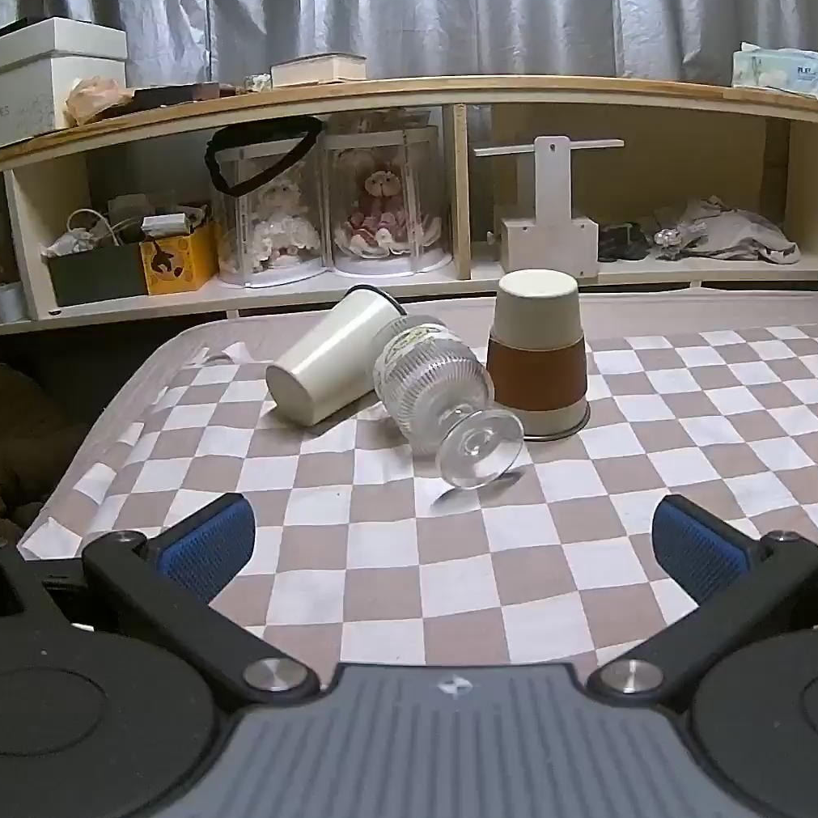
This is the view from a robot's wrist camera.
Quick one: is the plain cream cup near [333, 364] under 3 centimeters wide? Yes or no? No.
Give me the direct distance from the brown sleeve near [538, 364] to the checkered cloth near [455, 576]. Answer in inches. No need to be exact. Approximately 6 inches.
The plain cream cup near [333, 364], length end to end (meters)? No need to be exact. Approximately 0.13 meters.
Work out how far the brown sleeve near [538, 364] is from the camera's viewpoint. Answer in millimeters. Approximately 408 millimeters.
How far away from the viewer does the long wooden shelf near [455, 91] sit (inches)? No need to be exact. Approximately 29 inches.
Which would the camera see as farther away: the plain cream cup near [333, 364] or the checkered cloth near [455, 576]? The plain cream cup.
